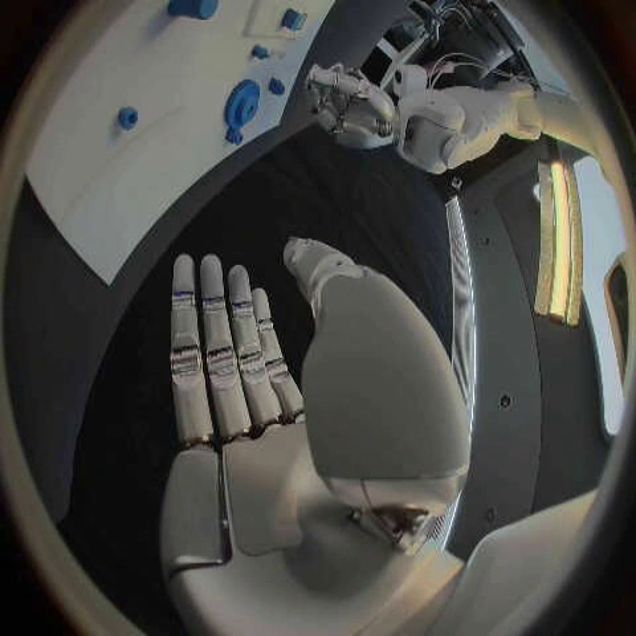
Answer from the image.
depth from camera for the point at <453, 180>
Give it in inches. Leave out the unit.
77.2
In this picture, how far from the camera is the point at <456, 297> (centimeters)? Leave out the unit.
142.3
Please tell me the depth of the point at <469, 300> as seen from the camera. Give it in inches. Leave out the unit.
52.9
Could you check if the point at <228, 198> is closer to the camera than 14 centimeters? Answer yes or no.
no
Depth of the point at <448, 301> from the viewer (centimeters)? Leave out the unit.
136.7
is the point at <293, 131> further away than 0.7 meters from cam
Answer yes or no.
no
